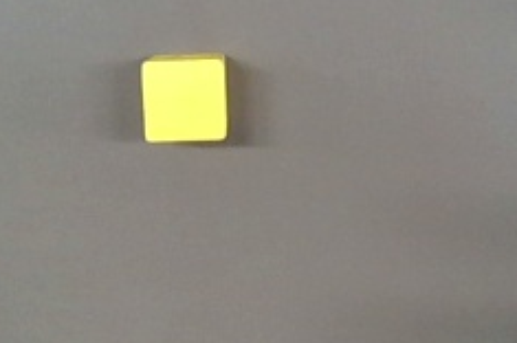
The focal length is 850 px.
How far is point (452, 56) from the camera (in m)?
0.555
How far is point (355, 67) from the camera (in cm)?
55.8
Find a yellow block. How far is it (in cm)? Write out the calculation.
Location: (183, 86)
Edges: (183, 55), (186, 142)
Span in pixels = √((186 − 183)² + (142 − 55)²) = 87 px
True span ≈ 5.3 cm
Depth = focal length × true span ÷ span in pixels = 850 × 5.3 ÷ 87 = 51.8 cm
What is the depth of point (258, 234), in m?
0.580
